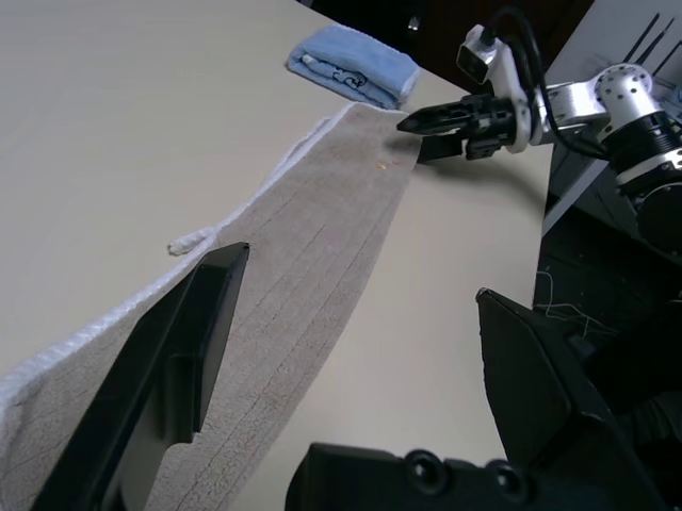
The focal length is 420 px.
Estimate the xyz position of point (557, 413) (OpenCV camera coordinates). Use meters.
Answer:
(0.043, 0.031, 0.082)

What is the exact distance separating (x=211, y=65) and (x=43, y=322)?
0.321 metres

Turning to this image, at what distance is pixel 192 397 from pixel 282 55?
499 mm

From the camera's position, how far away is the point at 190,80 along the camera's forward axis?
1.335 ft

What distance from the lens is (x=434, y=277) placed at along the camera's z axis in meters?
0.330

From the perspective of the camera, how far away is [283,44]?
20.52 inches

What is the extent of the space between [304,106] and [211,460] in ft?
1.152

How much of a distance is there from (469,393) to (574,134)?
0.978ft

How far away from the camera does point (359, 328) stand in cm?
27.6

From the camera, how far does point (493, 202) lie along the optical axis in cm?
43.0

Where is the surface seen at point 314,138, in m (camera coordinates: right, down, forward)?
(-0.025, -0.115, 0.405)

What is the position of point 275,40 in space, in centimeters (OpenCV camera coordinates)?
(-8.1, -26.9, 51.9)

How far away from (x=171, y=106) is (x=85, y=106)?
0.216 feet

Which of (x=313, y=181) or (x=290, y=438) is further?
(x=313, y=181)

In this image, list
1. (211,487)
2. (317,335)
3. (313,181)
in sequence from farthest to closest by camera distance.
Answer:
(313,181) → (317,335) → (211,487)

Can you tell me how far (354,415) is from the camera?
23.6 centimetres

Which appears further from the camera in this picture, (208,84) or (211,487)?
(208,84)

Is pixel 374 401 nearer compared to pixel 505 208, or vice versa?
pixel 374 401

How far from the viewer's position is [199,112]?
379 millimetres

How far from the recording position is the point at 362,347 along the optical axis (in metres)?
0.267

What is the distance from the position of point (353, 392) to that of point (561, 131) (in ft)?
1.091

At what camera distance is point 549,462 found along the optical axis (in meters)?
0.088

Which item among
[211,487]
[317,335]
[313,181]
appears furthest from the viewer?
[313,181]
